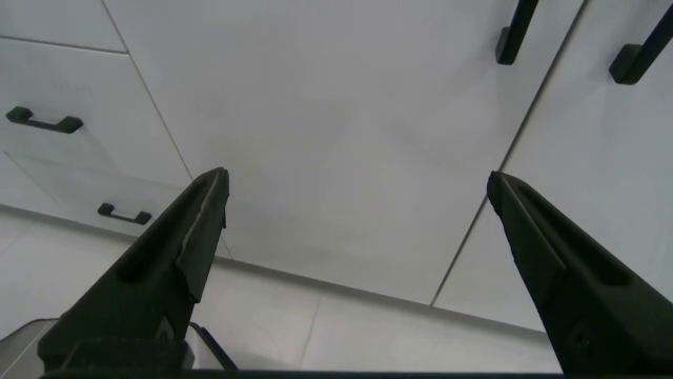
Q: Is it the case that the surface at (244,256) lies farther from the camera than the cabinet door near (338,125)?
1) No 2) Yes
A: 2
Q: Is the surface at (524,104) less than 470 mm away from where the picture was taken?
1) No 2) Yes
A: 2
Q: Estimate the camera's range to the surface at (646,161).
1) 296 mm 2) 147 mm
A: 1
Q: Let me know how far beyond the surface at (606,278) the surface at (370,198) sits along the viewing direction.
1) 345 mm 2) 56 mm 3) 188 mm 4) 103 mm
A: 1
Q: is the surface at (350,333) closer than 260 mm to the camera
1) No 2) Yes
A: 1
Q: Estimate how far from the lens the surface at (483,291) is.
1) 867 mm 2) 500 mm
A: 2
